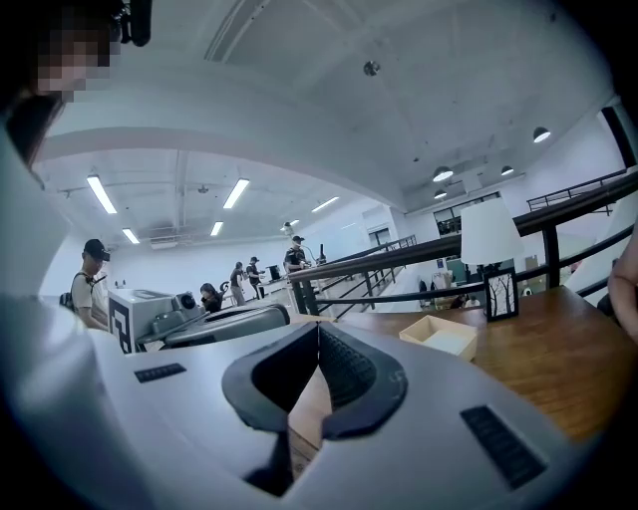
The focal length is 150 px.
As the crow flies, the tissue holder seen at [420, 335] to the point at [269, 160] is 1.77 meters.
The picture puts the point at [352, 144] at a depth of 2.44 meters.
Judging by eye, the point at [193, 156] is 1.99 meters from the camera.
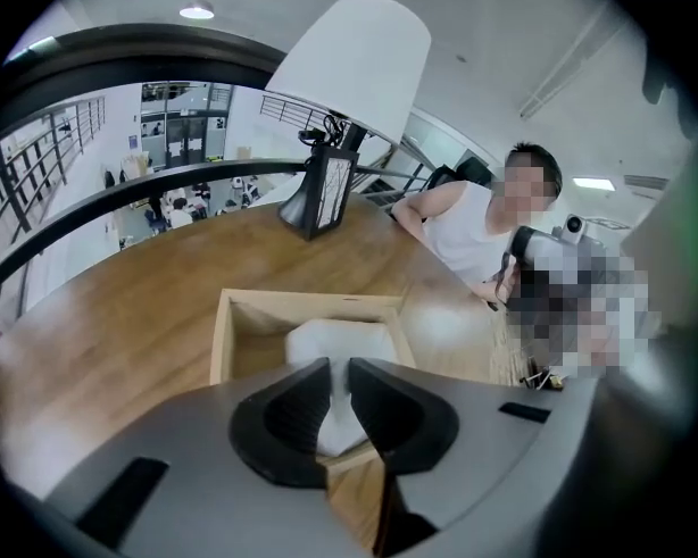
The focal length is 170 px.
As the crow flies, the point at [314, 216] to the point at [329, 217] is 0.05 meters.
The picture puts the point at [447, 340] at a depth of 0.29 meters.
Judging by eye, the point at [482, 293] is 0.60 meters from the camera.
